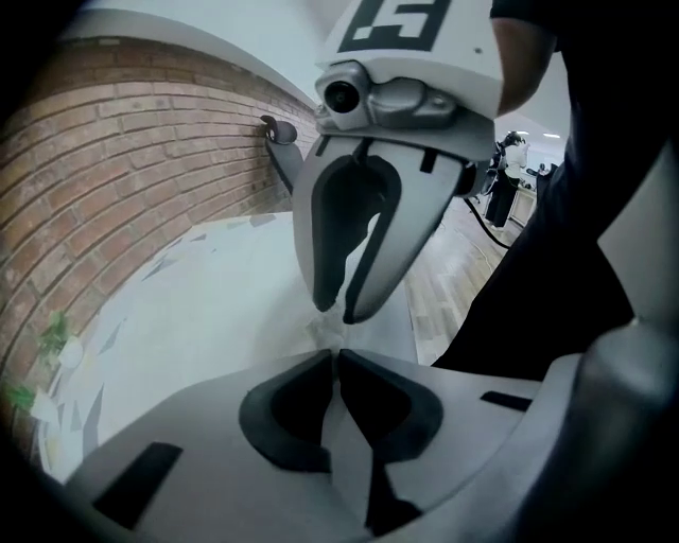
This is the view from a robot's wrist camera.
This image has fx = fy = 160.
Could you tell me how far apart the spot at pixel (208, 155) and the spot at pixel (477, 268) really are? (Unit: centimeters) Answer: 201.4
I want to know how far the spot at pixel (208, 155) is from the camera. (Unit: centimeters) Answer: 42.3
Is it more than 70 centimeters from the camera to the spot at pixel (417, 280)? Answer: yes
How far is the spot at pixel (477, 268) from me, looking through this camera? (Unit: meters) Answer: 1.203
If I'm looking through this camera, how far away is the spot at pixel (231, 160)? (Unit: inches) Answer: 21.3
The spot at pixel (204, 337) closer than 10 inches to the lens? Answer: yes
